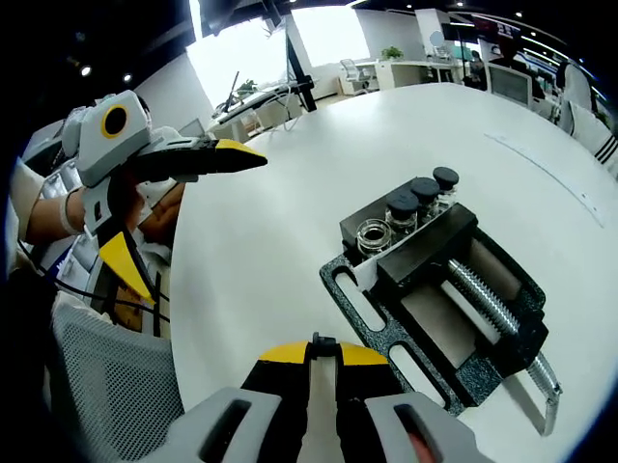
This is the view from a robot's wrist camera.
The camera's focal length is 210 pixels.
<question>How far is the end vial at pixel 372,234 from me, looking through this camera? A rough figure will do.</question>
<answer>119 mm</answer>
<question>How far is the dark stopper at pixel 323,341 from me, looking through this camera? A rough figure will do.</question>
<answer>120 mm</answer>
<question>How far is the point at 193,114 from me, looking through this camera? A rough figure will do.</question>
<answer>2778 mm</answer>
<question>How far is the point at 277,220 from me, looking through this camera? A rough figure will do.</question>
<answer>225 mm</answer>
